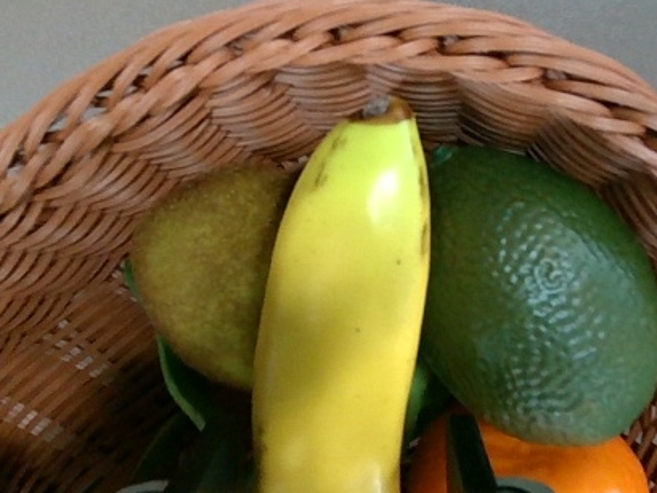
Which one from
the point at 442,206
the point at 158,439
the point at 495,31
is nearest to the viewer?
the point at 495,31

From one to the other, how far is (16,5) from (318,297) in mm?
145

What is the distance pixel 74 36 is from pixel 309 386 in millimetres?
139

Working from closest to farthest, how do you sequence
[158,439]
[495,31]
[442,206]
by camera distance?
1. [495,31]
2. [442,206]
3. [158,439]

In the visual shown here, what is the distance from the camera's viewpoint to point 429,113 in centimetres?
15.3

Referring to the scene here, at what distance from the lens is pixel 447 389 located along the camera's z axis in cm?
18.0

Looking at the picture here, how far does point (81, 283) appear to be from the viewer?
0.664 feet

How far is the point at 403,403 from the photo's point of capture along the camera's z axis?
0.148m

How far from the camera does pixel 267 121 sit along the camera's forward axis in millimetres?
158

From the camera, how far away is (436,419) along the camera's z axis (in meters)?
0.182

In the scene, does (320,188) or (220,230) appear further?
(220,230)

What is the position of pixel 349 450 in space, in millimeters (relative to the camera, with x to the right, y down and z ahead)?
(5, 46, 143)

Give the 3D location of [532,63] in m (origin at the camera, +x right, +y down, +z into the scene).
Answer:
(0.043, -0.039, 0.126)

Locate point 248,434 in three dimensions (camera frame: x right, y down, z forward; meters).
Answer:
(-0.020, 0.048, 0.164)

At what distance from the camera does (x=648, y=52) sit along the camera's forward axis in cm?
18.7

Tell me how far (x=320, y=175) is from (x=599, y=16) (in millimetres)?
115

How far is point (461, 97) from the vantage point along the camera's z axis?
14.1 cm

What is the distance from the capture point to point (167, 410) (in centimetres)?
23.6

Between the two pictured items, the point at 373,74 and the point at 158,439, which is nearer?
the point at 373,74

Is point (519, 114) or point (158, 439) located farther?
point (158, 439)

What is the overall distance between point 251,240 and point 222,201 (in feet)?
0.042

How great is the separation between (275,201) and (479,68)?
61 mm
